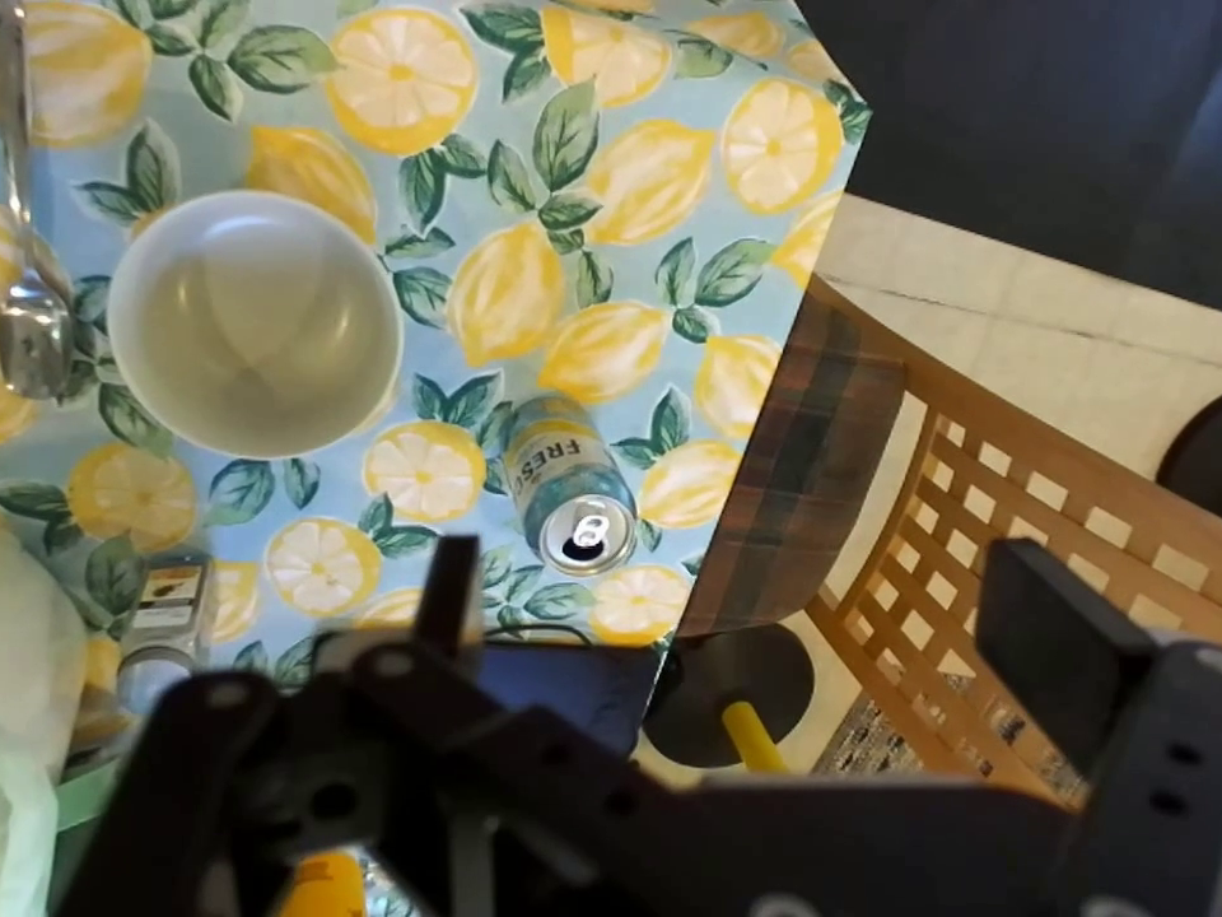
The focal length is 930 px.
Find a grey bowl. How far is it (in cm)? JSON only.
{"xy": [256, 324], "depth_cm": 53.3}
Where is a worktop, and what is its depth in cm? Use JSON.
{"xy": [432, 355], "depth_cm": 57.2}
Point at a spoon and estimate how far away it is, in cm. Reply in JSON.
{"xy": [17, 203], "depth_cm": 48.1}
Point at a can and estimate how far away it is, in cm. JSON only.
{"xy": [569, 478], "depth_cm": 51.1}
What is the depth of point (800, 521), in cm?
108.8
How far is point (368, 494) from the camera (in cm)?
60.7
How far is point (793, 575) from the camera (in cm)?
112.5
